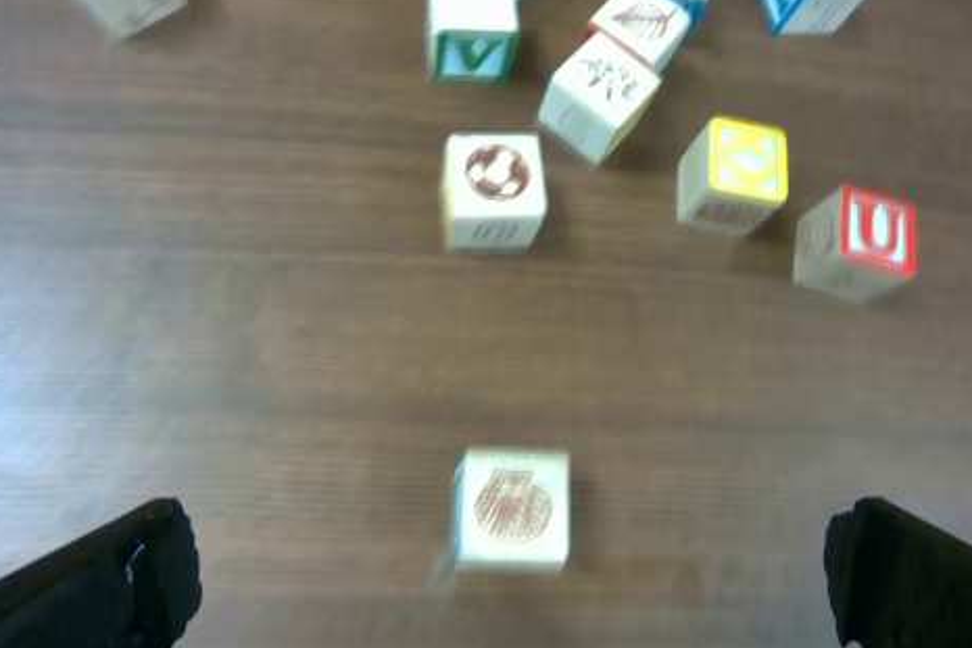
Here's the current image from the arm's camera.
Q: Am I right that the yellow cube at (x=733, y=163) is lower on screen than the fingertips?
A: Nope
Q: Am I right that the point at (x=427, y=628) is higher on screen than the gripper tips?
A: Nope
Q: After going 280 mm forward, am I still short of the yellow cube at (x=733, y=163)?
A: Nope
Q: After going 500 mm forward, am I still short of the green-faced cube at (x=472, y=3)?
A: Nope
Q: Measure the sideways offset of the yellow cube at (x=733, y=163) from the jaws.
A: Right: 7.5 cm
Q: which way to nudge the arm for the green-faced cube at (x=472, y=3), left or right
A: Left
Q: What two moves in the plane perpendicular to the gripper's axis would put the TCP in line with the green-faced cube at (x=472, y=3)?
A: Left: 1.7 cm, then up: 6.1 cm
